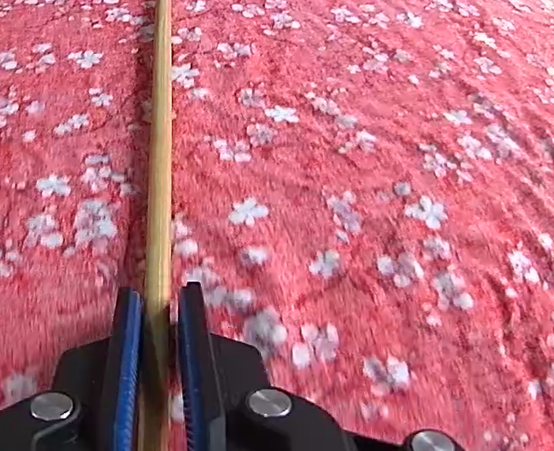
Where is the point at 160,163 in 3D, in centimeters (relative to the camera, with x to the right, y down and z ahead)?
(-3.4, -1.8, 15.1)

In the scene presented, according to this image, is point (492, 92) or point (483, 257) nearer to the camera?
point (483, 257)

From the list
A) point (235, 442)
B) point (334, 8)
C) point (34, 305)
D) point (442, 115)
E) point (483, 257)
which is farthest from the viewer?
point (334, 8)

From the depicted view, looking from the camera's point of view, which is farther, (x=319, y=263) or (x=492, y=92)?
(x=492, y=92)

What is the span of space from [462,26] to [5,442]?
9.42 inches

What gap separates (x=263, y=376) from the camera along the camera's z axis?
0.313ft

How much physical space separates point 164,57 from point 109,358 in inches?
4.90

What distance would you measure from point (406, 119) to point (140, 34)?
10.7 centimetres

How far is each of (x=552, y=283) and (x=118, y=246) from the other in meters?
0.13

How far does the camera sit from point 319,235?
0.484 ft

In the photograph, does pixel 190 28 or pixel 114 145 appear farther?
pixel 190 28

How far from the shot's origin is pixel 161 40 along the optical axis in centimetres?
18.7

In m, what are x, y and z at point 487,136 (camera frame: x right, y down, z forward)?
(0.079, -0.030, 0.182)

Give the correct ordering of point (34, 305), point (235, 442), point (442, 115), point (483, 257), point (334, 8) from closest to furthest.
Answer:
point (235, 442)
point (34, 305)
point (483, 257)
point (442, 115)
point (334, 8)

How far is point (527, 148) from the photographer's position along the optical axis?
0.18 m

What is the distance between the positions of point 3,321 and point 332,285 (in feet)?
0.28

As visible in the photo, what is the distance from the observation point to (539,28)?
23.8cm

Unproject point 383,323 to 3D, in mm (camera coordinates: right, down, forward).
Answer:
(28, 25, 135)

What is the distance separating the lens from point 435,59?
0.20 m

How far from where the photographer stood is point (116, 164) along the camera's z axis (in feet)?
0.50

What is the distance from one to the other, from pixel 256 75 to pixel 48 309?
0.11 m

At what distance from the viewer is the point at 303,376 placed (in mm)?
123

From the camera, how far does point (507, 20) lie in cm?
23.7
